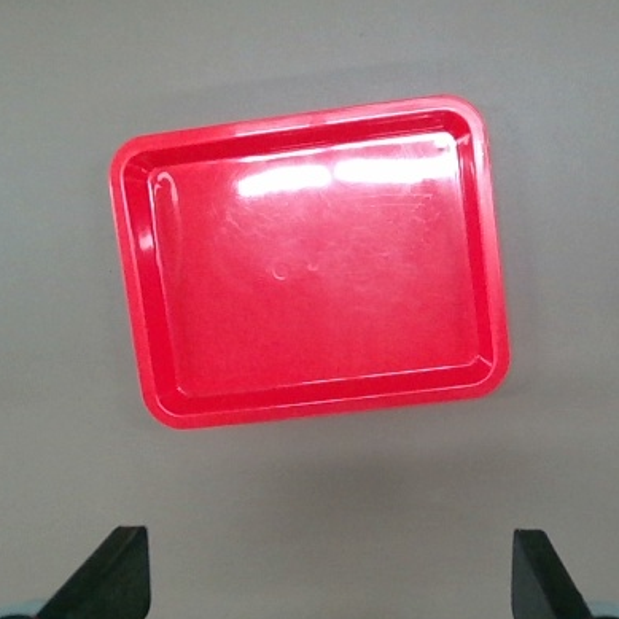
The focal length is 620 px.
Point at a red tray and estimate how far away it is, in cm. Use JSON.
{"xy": [311, 255], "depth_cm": 56.8}
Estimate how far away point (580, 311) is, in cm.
56.4
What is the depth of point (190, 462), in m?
0.592
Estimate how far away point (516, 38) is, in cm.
54.5
